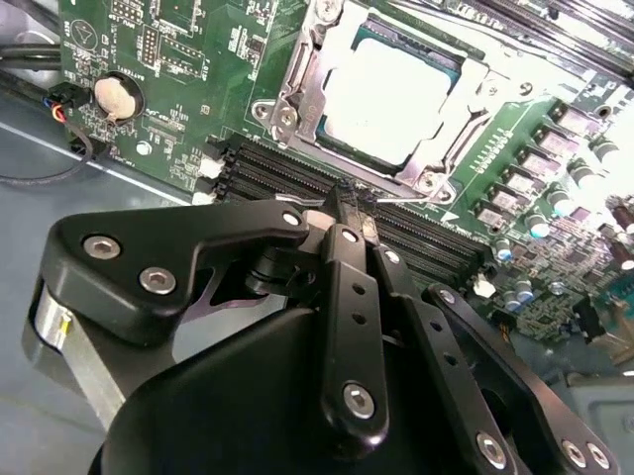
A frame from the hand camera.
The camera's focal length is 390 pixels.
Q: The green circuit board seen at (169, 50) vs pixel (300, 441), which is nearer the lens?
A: Pixel (300, 441).
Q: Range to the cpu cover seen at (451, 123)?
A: 159 millimeters.
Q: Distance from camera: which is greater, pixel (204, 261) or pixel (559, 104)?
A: Pixel (559, 104).
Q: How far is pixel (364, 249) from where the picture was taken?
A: 117 millimeters.
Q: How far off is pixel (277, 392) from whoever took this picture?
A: 66 millimeters.
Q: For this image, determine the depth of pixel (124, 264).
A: 71 millimeters.
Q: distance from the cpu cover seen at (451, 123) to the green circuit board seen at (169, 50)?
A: 123 millimeters.
